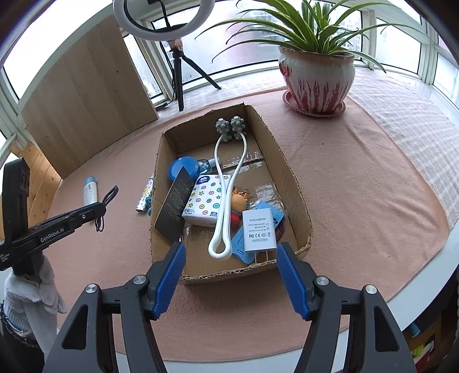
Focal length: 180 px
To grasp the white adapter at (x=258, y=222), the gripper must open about 1.3 inches.
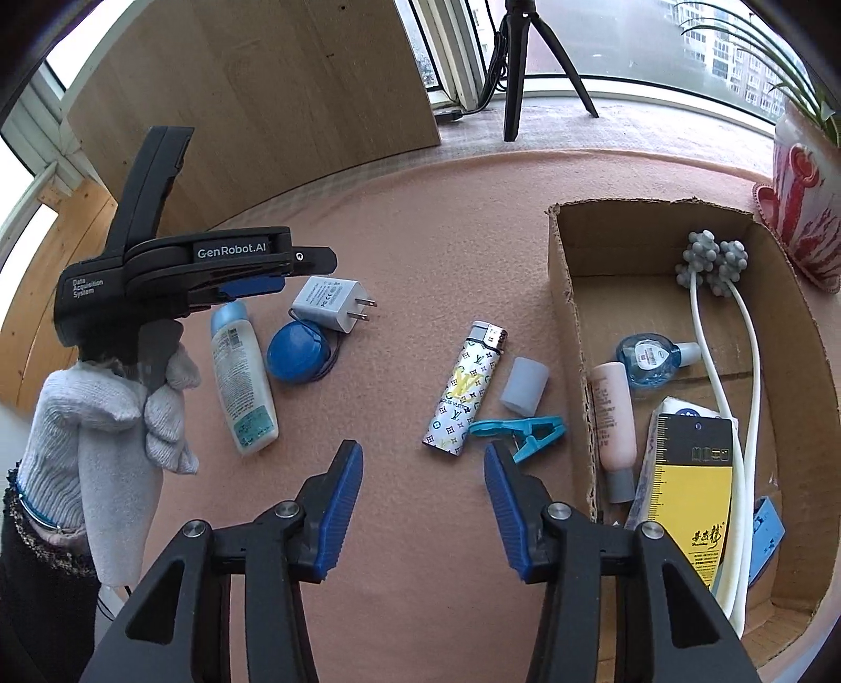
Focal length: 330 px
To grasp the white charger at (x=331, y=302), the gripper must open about 1.5 inches.
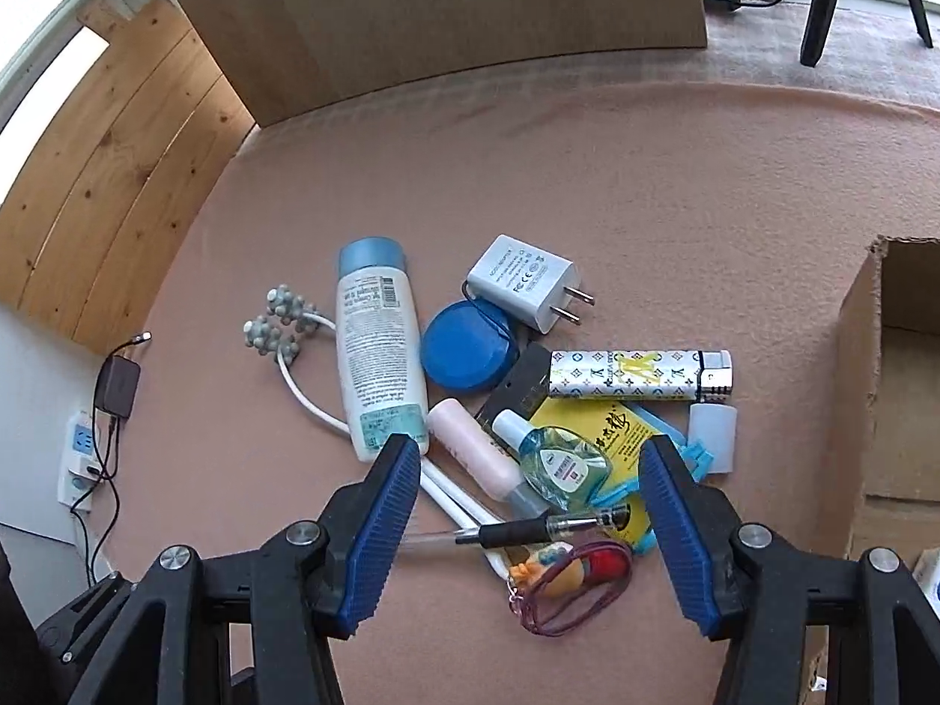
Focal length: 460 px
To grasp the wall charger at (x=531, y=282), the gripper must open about 1.5 inches.
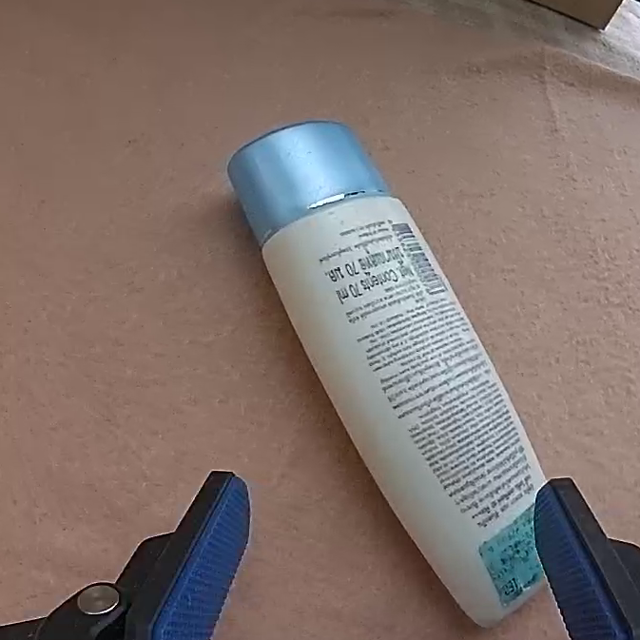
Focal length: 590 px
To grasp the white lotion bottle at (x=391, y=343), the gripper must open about 1.6 inches.
